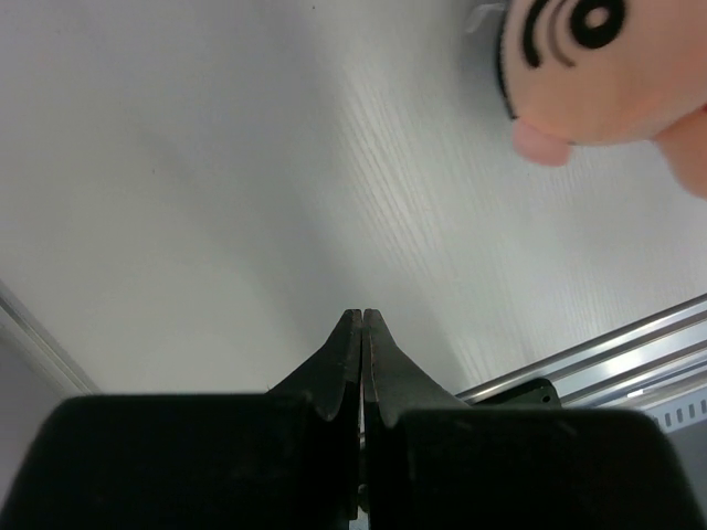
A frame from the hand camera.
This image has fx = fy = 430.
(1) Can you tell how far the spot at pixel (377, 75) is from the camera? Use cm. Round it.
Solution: 26 cm
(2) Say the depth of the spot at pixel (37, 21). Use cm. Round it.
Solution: 23 cm
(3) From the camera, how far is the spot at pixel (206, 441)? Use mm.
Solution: 32 mm
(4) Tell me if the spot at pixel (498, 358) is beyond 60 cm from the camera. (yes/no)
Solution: no
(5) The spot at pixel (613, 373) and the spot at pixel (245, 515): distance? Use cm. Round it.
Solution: 41 cm
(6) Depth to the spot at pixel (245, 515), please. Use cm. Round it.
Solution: 3 cm
